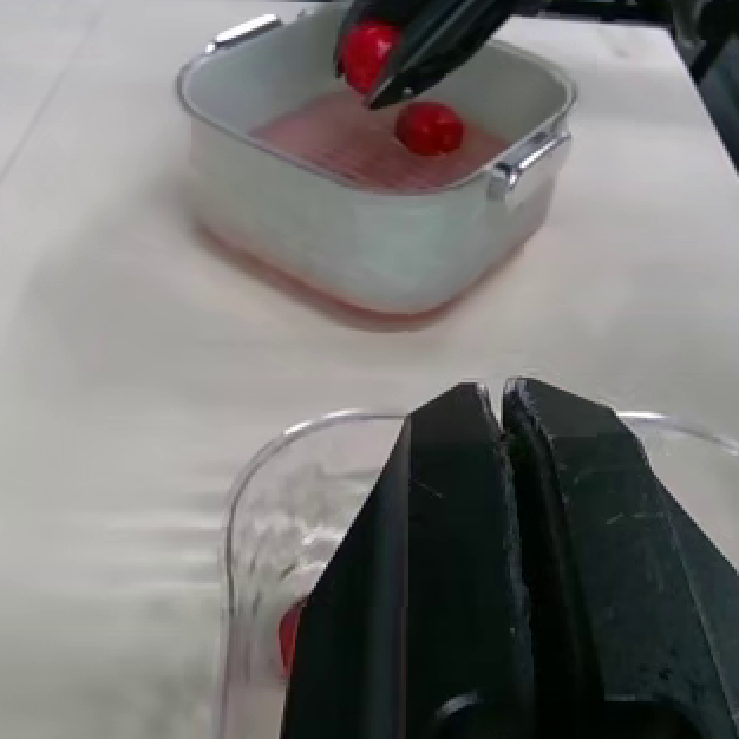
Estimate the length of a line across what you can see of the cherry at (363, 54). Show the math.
Real size ~ 2.6 cm
Endpoints: (350, 83), (379, 21)
Apparent size = sqrt((379 - 350)**2 + (83 - 21)**2) = 68 px
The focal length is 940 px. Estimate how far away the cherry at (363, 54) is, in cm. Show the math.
Distance = focal length * real size / apparent size = 940 * 2.6 / 68 = 35.9 cm
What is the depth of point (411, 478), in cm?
7.3
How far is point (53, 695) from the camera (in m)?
0.265
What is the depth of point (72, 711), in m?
0.262
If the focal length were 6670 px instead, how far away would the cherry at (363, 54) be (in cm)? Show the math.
Distance = focal length * real size / apparent size = 6670 * 2.6 / 68 = 255.0 cm
